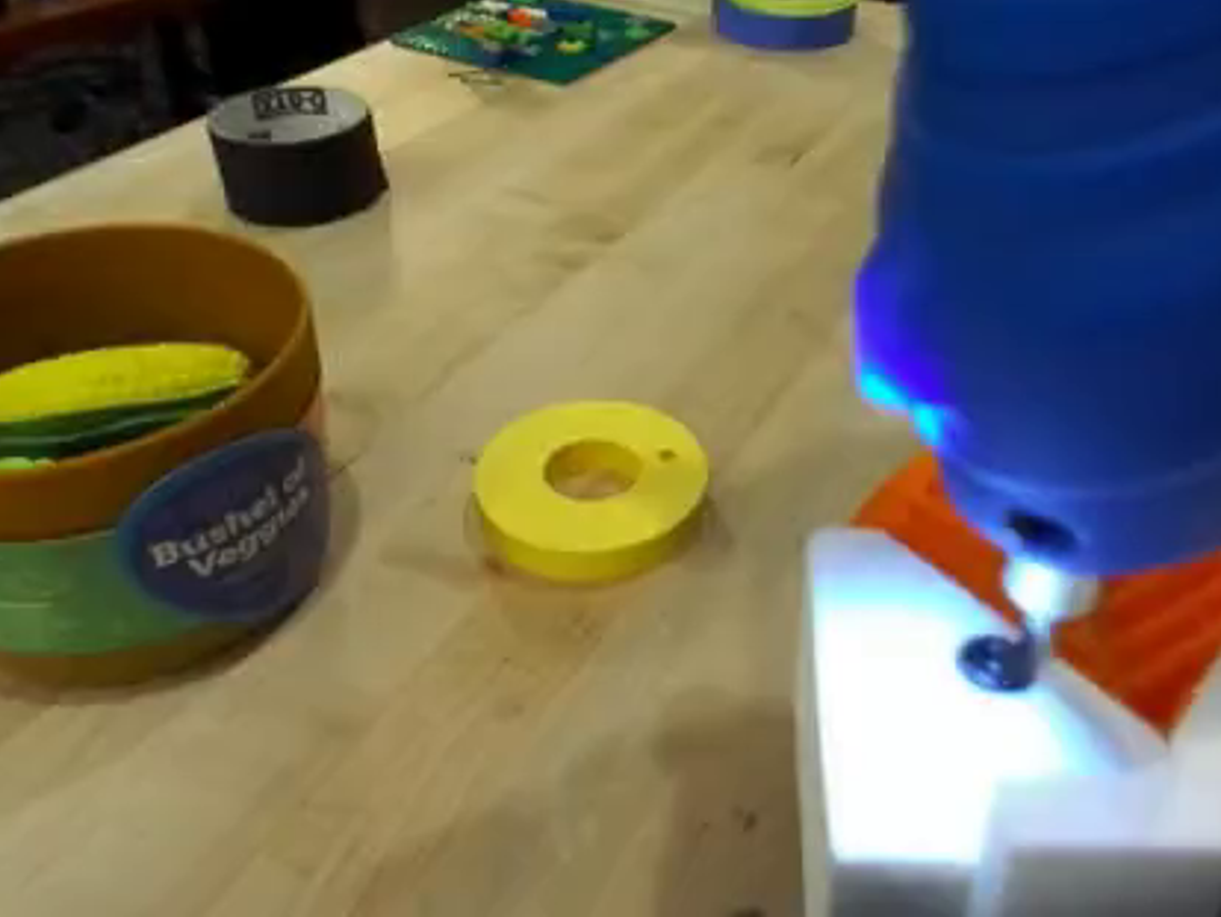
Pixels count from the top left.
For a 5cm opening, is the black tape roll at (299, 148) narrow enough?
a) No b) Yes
a)
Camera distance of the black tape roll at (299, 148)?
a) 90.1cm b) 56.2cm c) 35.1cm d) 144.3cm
b)
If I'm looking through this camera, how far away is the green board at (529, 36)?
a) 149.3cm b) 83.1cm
b)
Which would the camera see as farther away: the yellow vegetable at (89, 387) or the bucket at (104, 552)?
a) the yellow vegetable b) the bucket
a)
